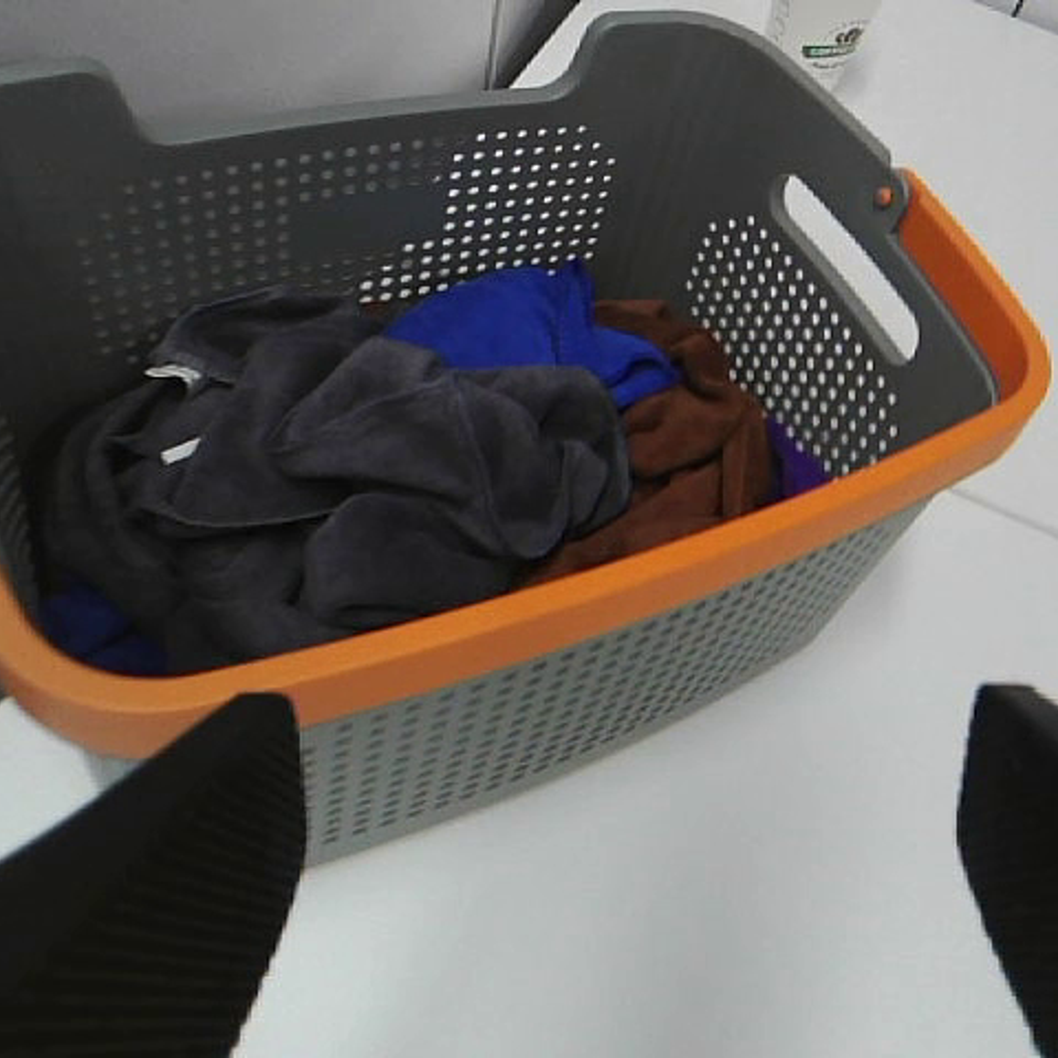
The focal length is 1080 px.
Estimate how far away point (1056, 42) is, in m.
1.010
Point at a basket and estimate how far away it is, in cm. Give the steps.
Position in the image: (84, 225)
Endpoints: (459, 97), (517, 789)
Apparent size = sqrt((517 - 459)^2 + (789 - 97)^2) = 694 px
Actual size ≈ 30.3 cm
Depth = focal length * actual size / apparent size = 1080 * 30.3 / 694 = 47.2 cm
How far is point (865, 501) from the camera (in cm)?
35.4
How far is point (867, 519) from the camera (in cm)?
36.7
